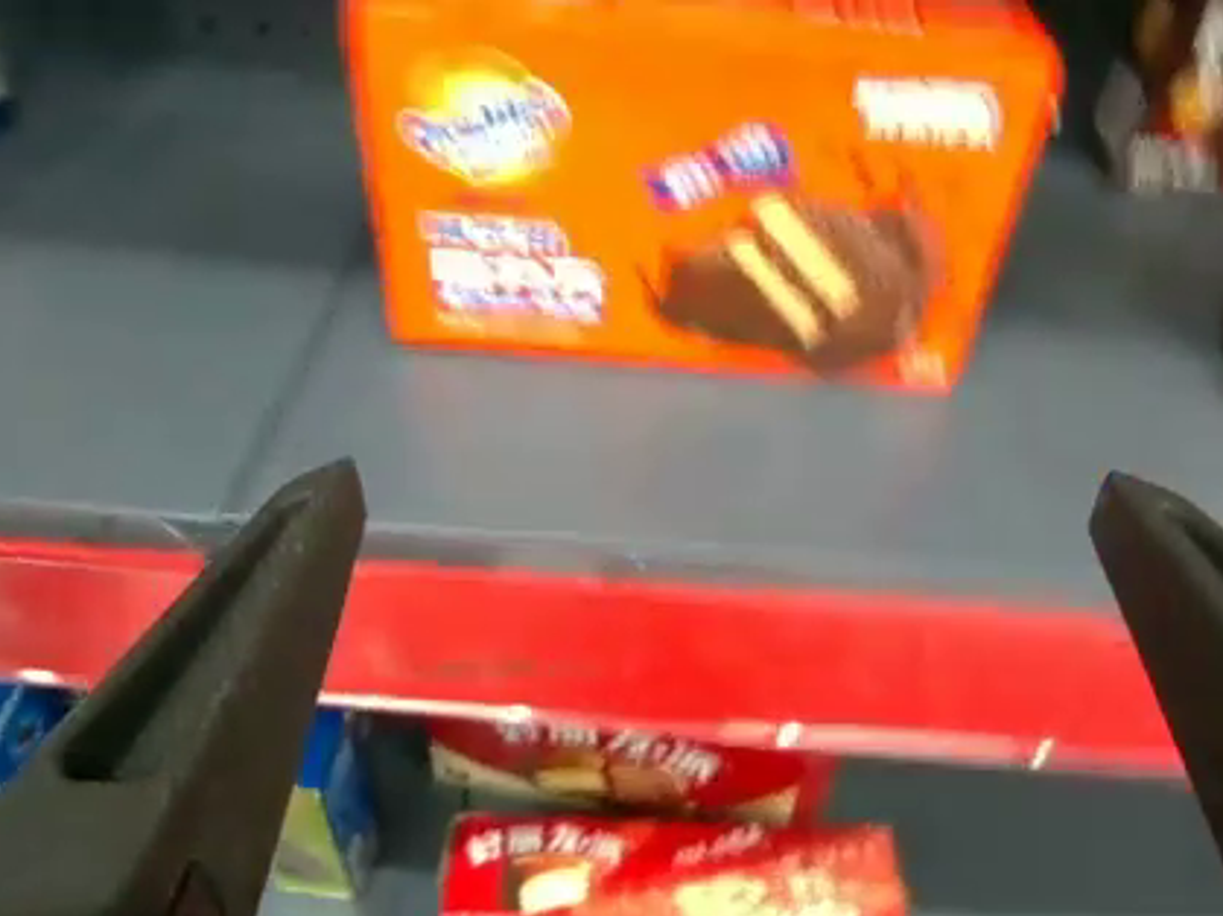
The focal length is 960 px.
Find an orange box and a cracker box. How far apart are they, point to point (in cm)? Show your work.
Orange box: pixel (701, 185), depth ≈ 27.2 cm
Cracker box: pixel (623, 914), depth ≈ 49.3 cm
Offset across the image ≈ 30.1 cm
Depth offset = 49.3 - 27.2 = 22.1 cm
Total distance = √(offset across the image² + depth offset²) = √(30.1² + 22.1²) = 37.3 cm
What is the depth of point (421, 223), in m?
0.28
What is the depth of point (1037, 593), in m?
0.25
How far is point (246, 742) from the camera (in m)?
0.09
